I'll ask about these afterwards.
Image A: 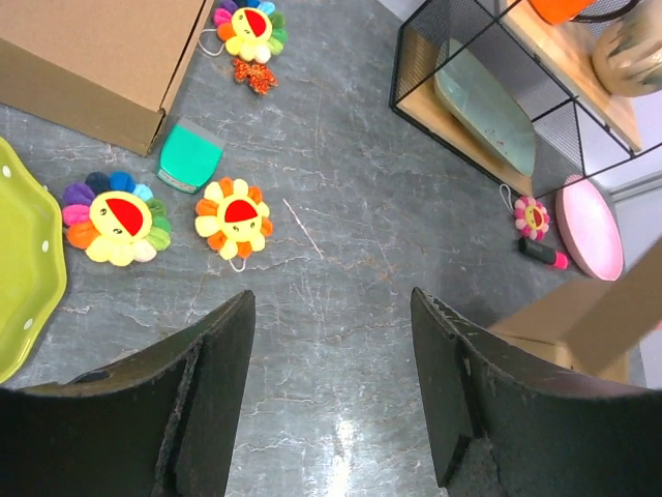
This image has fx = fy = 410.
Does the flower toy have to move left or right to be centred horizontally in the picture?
right
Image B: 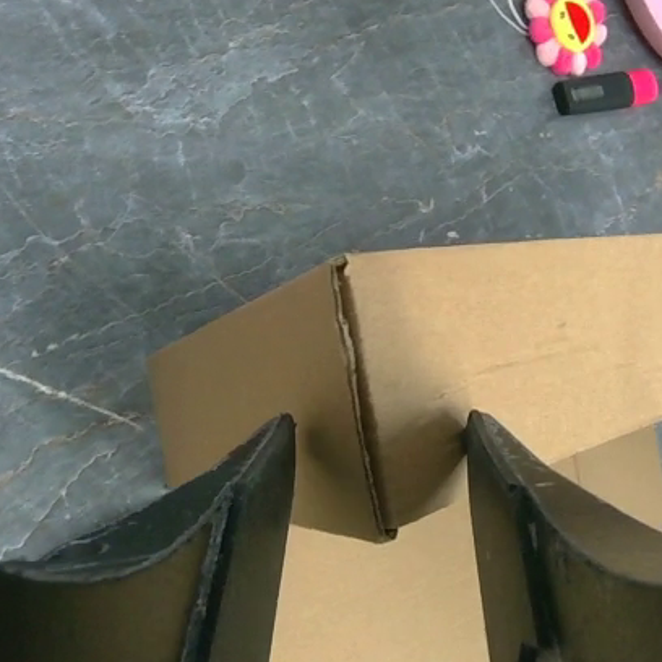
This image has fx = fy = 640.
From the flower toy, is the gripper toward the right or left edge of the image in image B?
left
